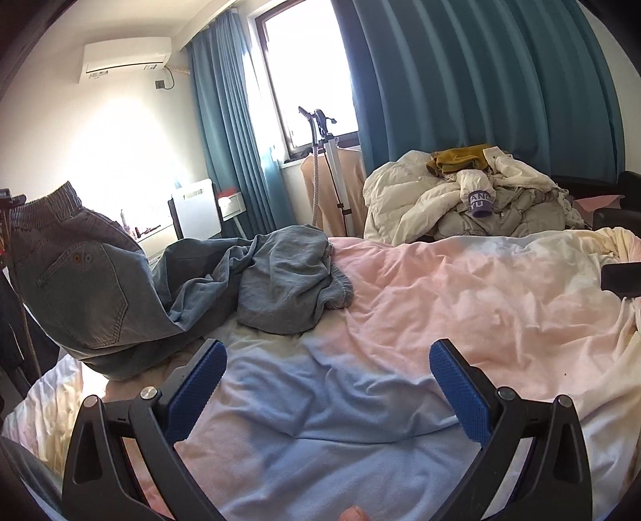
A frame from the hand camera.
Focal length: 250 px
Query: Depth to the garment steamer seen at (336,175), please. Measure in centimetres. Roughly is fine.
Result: roughly 118 cm
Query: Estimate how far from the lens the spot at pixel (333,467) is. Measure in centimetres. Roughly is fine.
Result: roughly 15 cm
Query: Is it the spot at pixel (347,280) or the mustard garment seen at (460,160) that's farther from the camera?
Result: the mustard garment seen at (460,160)
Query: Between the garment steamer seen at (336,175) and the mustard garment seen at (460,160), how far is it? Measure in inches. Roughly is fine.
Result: roughly 25 in
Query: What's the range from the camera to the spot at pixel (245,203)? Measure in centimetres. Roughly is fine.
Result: roughly 177 cm
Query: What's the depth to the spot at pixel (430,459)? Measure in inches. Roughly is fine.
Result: roughly 6 in
